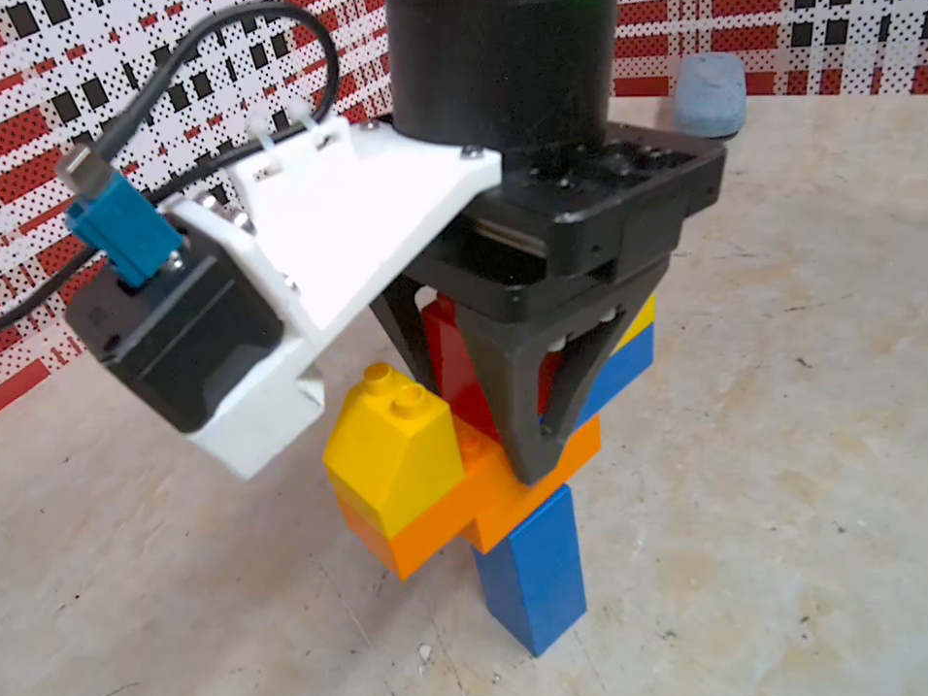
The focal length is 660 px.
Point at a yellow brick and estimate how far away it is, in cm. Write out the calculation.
Location: (395, 464)
Endpoints: (347, 503), (437, 397)
Size in pixels = √((437 - 347)² + (503 - 397)²) = 139 px
Physical size ≈ 4.0 cm
Depth = focal length · physical size / size in pixels = 660 · 4.0 / 139 = 19.0 cm
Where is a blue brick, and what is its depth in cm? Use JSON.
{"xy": [531, 578], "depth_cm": 25.4}
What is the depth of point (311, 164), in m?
0.144
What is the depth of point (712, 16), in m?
0.704
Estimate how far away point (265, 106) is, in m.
0.742
